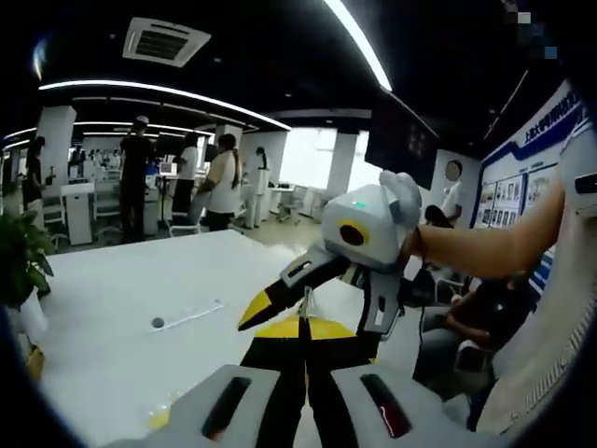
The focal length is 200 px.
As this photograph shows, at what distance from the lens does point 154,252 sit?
71.2 centimetres

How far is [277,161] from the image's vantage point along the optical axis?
601.0cm

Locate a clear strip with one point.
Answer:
[191, 314]

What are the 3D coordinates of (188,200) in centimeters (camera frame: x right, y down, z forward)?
(-164.1, -34.1, 251.6)

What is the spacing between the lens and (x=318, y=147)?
210.92 inches

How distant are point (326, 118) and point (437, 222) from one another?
12.610ft

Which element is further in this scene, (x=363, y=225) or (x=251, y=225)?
(x=251, y=225)

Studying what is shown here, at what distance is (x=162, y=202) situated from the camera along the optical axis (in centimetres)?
286.0

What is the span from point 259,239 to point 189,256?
2.62 meters

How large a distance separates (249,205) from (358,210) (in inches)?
146.90

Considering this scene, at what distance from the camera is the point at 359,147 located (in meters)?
4.78

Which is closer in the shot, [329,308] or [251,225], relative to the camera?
[329,308]

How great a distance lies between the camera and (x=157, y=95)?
2982 mm

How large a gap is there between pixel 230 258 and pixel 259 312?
0.74 metres

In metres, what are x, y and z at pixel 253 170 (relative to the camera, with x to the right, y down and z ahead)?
(-0.920, -1.001, 3.540)

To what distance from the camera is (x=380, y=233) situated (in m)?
0.14

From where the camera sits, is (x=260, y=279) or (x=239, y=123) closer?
(x=260, y=279)

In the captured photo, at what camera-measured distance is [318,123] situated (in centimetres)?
525.3
